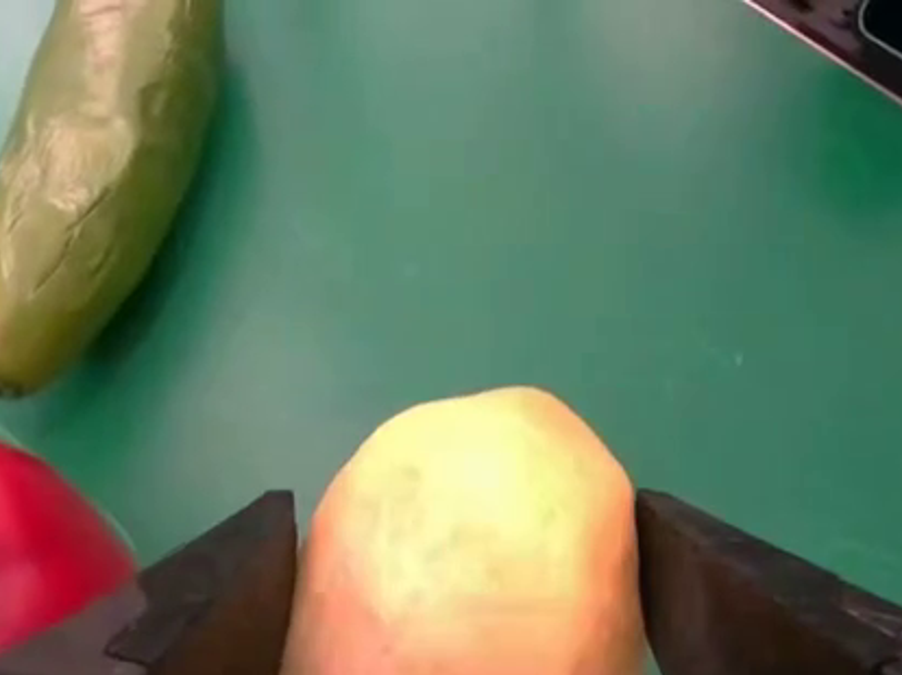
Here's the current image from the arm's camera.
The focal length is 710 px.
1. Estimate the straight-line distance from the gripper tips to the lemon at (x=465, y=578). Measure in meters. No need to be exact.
0.02 m
